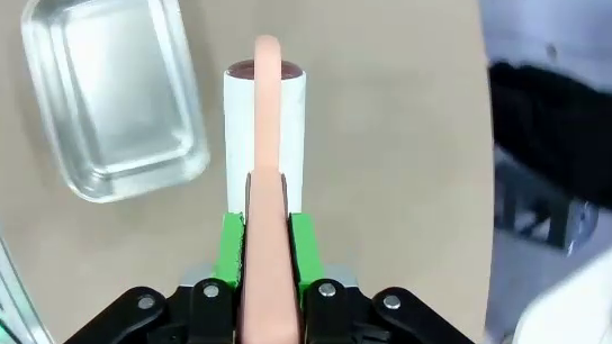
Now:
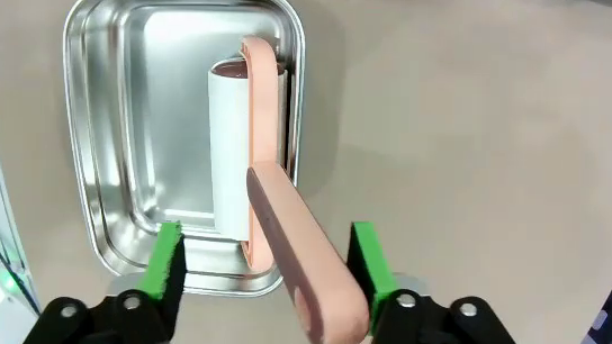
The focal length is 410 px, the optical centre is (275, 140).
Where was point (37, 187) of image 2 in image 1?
[7, 172]
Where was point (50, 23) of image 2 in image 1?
[0, 39]
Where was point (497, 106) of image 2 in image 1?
[309, 5]
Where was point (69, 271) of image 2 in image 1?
[45, 243]
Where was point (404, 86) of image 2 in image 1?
[241, 10]
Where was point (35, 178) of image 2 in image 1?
[4, 165]
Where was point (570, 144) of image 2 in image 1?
[377, 17]
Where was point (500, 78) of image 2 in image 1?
out of view
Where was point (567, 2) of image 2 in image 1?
out of view
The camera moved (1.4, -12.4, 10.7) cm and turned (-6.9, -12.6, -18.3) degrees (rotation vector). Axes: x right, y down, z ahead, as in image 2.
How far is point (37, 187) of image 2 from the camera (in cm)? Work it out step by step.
Same point in image 1: (7, 172)
Lens distortion: too large to triangulate
Estimated depth ≈ 29.4 cm
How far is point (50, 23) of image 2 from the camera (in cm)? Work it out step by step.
Same point in image 1: (0, 39)
Lens distortion: too large to triangulate
Estimated depth ≈ 24.7 cm
